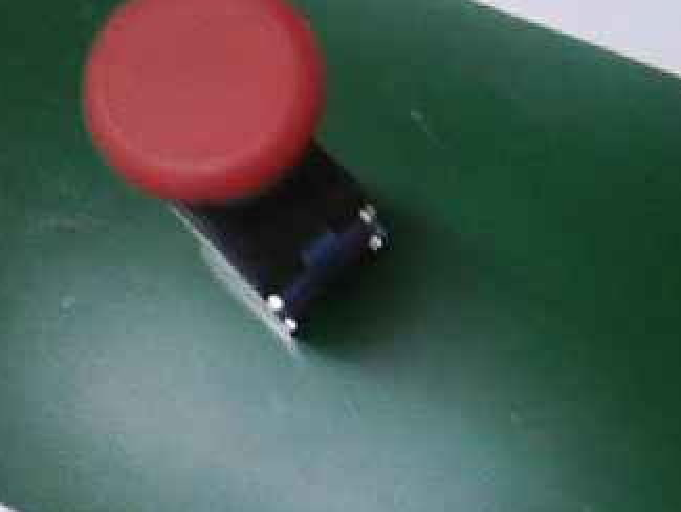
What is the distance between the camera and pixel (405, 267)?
About 8.9 inches.
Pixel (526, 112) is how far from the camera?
Estimated at 9.2 inches.
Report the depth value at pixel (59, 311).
9.1 inches or so.
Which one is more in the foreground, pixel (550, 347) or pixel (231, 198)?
Pixel (231, 198) sits closer.
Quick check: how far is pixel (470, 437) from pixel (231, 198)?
I get 3.4 inches.
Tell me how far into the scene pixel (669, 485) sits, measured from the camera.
8.1 inches from the camera.
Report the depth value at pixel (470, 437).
Around 8.4 inches.
